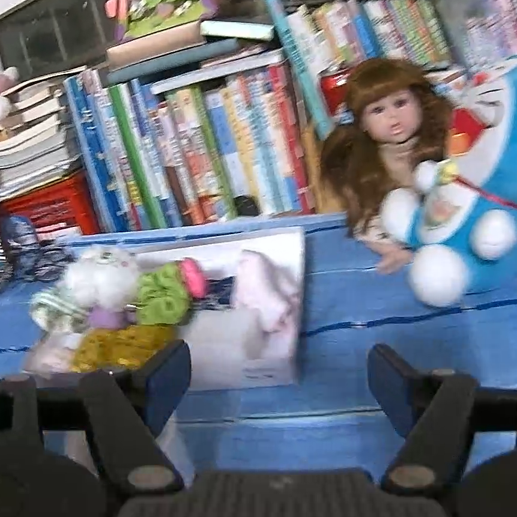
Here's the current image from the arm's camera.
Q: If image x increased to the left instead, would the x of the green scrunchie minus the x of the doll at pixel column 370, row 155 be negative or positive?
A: positive
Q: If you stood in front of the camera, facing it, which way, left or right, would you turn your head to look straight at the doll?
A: left
